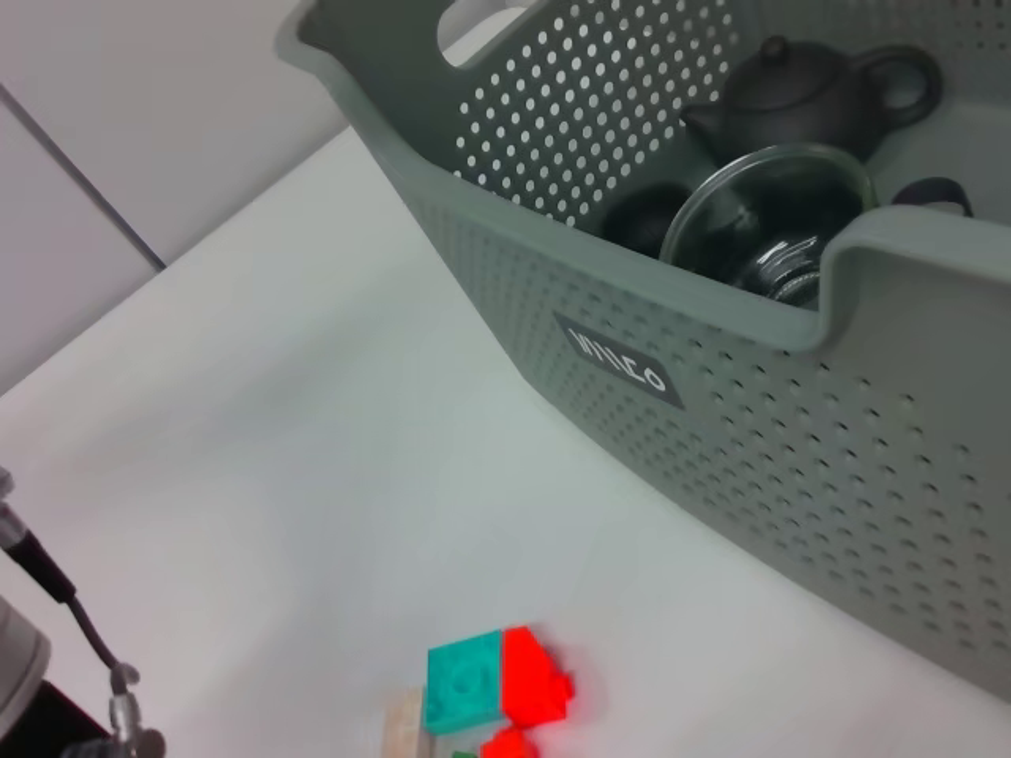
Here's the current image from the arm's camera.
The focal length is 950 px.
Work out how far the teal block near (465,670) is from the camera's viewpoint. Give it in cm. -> 35.2 centimeters.
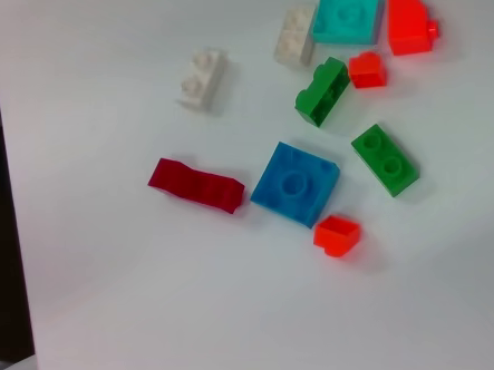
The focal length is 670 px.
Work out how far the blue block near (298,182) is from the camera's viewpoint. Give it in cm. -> 31.2 centimeters.
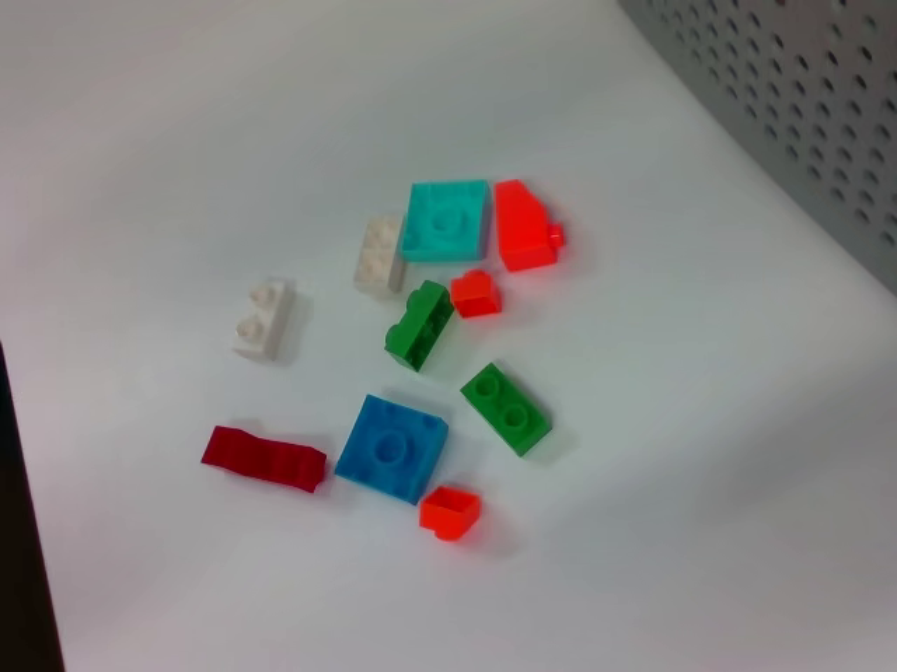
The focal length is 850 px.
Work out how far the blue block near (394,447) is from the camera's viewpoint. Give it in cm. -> 30.0 centimeters.
